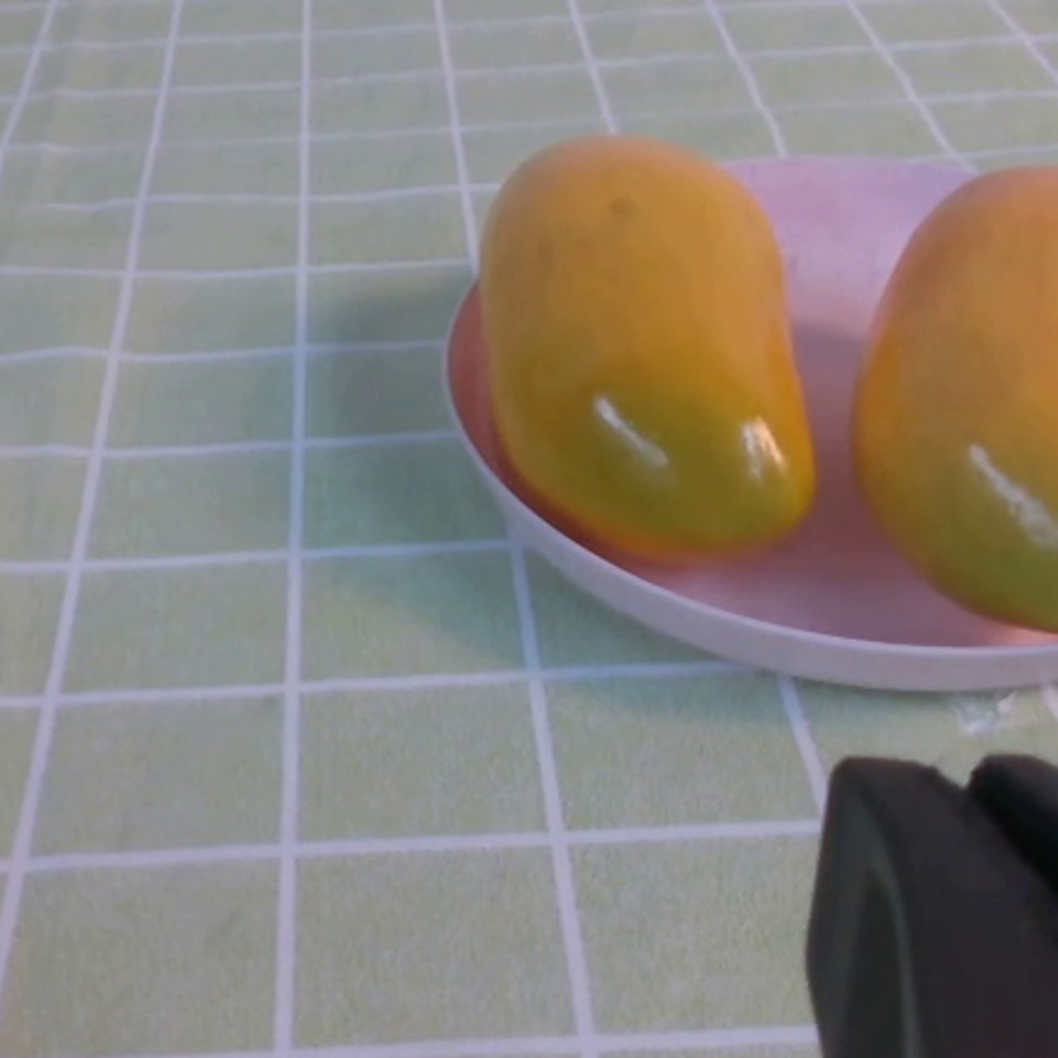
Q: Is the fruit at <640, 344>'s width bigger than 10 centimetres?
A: no
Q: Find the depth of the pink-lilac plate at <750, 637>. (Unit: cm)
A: 27.4 centimetres
